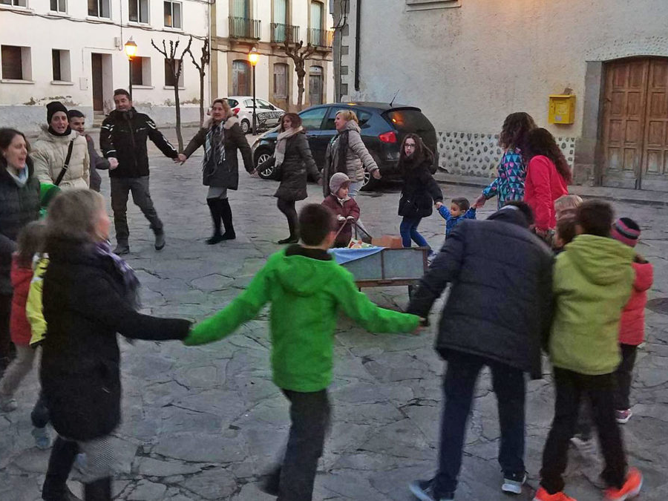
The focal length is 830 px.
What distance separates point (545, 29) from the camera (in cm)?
1485

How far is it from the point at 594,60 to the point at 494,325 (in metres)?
12.2

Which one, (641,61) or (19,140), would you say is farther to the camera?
(641,61)

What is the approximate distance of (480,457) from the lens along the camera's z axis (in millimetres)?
4011

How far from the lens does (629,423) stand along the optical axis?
173 inches

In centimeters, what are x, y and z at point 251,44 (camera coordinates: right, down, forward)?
(-388, -964, 3889)

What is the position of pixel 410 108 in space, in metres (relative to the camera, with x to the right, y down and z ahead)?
(1.35, -2.52, 14.65)

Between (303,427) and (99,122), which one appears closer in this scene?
(303,427)

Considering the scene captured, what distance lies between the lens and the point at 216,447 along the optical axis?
4.11 meters

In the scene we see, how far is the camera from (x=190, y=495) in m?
3.63

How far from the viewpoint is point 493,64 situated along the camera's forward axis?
15679 mm

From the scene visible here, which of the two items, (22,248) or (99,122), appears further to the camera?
(99,122)

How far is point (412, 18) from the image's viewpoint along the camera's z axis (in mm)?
16887

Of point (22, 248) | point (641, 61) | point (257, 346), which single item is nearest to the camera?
point (22, 248)

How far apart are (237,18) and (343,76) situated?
69.0 feet

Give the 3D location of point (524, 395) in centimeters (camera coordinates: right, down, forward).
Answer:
(82, 62, 354)

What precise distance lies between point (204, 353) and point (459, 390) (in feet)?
8.25

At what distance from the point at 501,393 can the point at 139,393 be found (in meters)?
2.25

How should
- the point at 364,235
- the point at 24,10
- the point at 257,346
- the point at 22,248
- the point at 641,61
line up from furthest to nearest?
1. the point at 24,10
2. the point at 641,61
3. the point at 364,235
4. the point at 257,346
5. the point at 22,248

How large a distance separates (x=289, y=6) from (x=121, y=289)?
40343mm

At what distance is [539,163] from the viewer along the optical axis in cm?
553

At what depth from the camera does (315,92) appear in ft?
142

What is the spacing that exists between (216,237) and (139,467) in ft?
17.4
